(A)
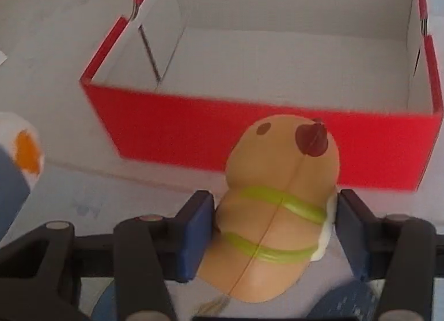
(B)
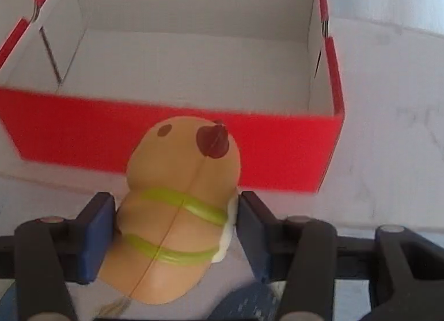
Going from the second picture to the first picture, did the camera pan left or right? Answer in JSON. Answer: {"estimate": "left"}
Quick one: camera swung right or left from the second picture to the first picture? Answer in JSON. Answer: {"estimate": "left"}
